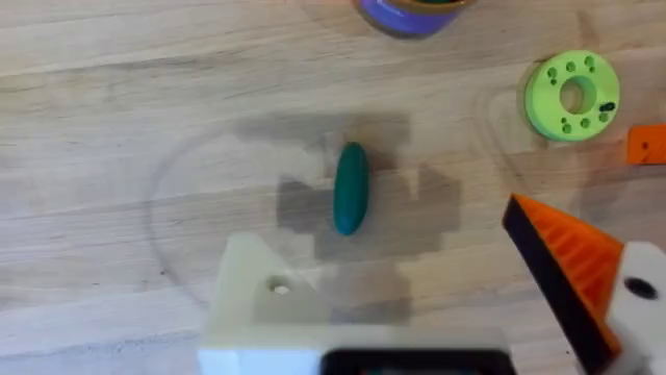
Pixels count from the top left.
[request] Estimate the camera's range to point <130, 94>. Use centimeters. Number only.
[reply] 37.6
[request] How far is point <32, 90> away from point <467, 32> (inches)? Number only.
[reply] 17.2
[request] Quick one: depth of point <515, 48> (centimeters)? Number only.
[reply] 39.0
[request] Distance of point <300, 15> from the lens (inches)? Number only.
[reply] 14.9
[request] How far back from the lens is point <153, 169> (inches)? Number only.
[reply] 15.0
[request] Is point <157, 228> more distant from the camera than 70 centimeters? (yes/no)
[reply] no
